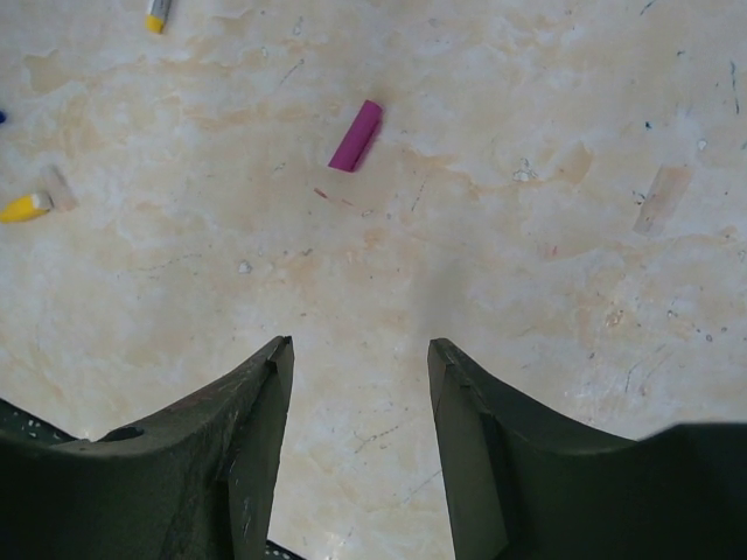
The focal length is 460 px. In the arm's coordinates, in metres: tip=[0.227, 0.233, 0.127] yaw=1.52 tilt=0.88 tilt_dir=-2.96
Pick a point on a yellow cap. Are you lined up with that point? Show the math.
Yellow cap: at (154, 23)
Where the gripper would land if lowered straight down: (418, 315)
Gap right in the image ≈ -0.162 m
Gap up in the image ≈ 0.178 m
Image right, in the arm's axes = (cos(yaw), sin(yaw)) = (cos(1.52), sin(1.52)) = (0.051, 0.999)
Image up, in the arm's axes = (-sin(yaw), cos(yaw)) = (-0.999, 0.051)
Move = gap right × image right + gap up × image up = -0.162 × (0.051, 0.999) + 0.178 × (-0.999, 0.051) = (-0.186, -0.153) m
New position = tip + move = (0.227, 0.233) + (-0.186, -0.153) = (0.041, 0.080) m
Distance to move = √((-0.186)² + (-0.153)²) = 0.241 m
Lined up (within 0.02 m)? 0.241 ≥ 0.02, so no
